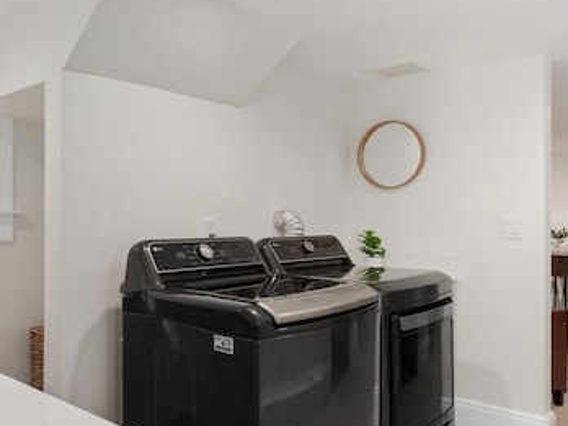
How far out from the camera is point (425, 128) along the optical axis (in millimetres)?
3161

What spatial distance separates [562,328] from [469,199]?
1177mm

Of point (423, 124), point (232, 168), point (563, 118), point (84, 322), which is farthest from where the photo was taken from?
point (563, 118)

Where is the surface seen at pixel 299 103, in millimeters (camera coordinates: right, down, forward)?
(74, -612, 3058)

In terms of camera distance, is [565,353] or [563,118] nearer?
[565,353]

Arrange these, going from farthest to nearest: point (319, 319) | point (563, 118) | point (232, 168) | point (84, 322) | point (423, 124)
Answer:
point (563, 118) → point (423, 124) → point (232, 168) → point (84, 322) → point (319, 319)

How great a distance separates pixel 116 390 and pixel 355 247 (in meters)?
1.84

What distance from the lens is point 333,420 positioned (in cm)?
162

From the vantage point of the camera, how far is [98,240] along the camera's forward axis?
6.32 feet

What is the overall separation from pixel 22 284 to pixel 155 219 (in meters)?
1.04

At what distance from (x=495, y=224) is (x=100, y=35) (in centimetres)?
216

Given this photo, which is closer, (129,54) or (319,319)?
(319,319)

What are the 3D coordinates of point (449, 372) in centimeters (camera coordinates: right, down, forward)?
(69, 69, 233)

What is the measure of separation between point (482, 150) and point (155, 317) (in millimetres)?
2035

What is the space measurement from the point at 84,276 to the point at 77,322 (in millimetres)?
168

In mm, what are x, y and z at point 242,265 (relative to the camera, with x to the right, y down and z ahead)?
(-179, 218, 2186)

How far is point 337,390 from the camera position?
163cm

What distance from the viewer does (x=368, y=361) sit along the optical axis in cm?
179

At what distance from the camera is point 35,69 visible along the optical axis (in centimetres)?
195

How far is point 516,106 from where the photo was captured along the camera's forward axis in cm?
287

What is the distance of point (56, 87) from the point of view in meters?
1.86

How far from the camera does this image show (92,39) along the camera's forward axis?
1.80 metres
